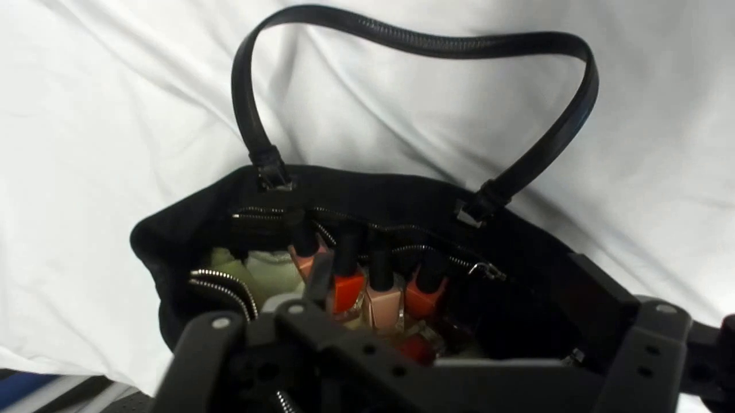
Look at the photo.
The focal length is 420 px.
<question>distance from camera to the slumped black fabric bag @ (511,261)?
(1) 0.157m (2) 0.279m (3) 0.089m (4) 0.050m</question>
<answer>2</answer>
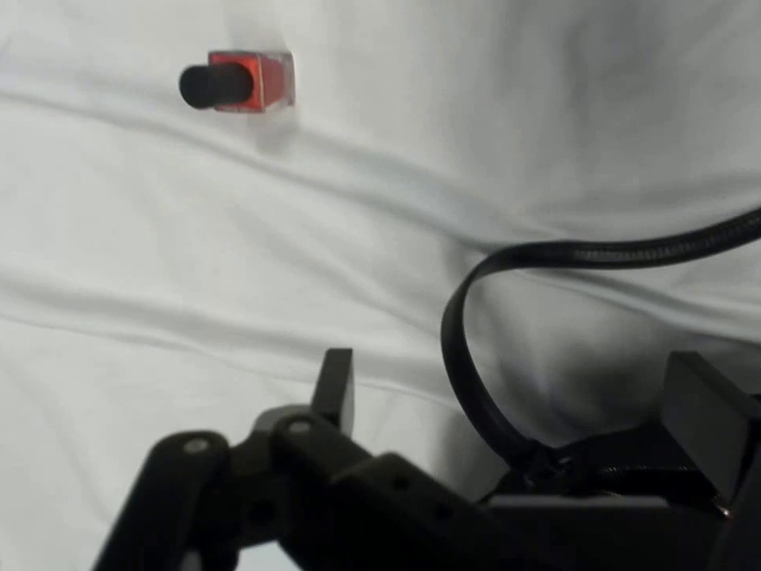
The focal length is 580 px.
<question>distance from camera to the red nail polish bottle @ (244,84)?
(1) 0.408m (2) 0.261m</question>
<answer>2</answer>
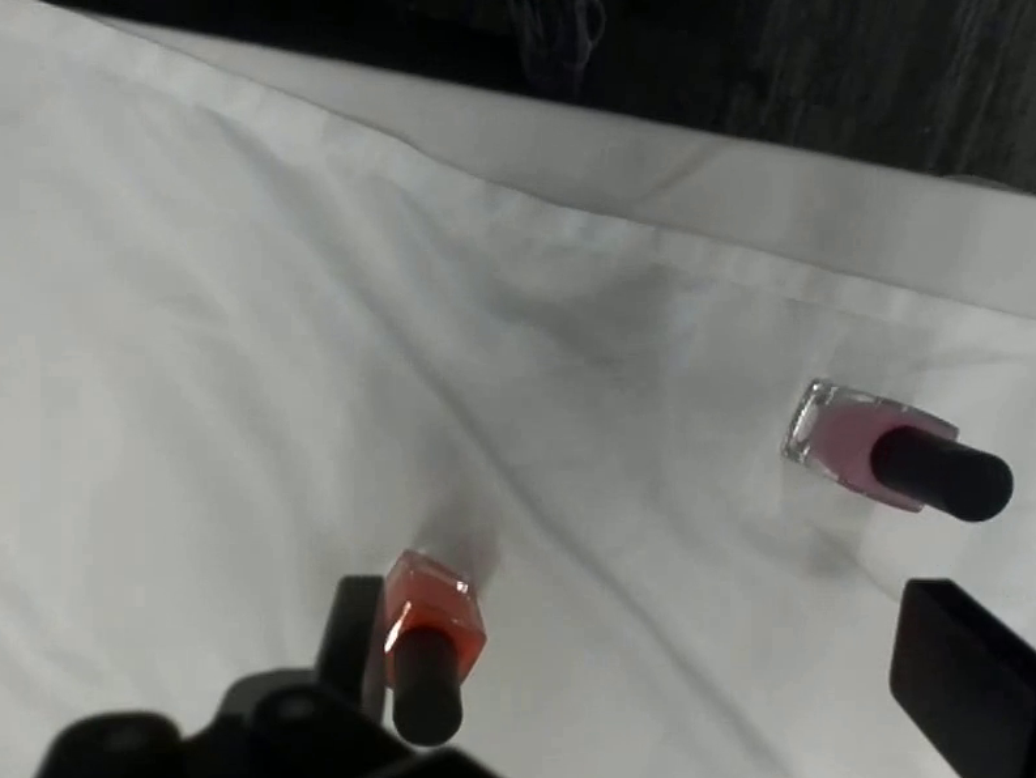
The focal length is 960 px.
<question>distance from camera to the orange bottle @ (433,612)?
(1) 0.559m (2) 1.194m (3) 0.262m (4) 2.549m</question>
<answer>3</answer>
